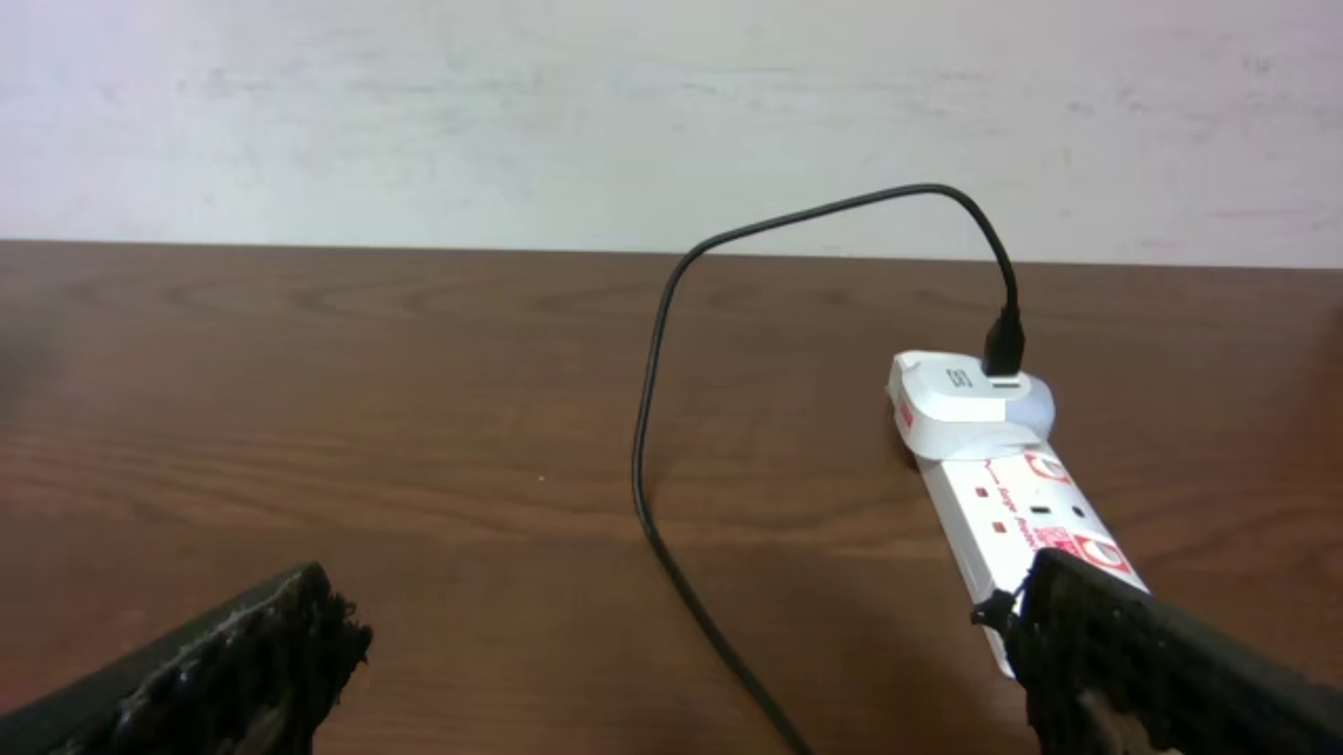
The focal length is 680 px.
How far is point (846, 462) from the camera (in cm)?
36.0
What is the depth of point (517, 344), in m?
0.472
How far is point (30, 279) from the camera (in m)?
0.584
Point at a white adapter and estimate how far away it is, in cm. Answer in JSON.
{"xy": [972, 420], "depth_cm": 31.6}
